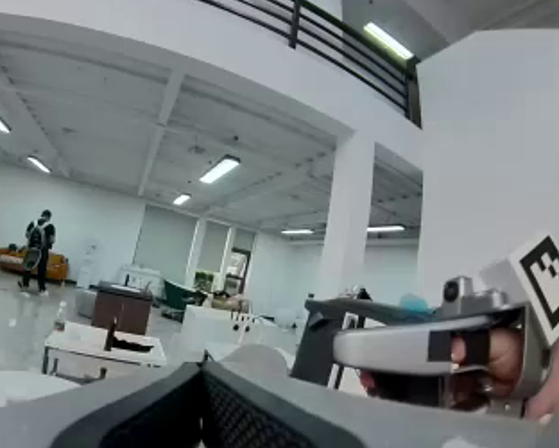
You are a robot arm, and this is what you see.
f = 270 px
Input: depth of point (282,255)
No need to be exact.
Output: Approximately 5.8 m
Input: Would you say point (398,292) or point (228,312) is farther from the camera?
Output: Point (398,292)
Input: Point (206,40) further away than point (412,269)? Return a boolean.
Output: False
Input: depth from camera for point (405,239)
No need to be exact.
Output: Approximately 5.2 m
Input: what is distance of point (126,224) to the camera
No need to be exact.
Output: Approximately 4.6 m
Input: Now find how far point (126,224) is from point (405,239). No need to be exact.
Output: Approximately 5.4 m
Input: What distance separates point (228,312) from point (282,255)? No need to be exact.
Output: Approximately 1.9 m
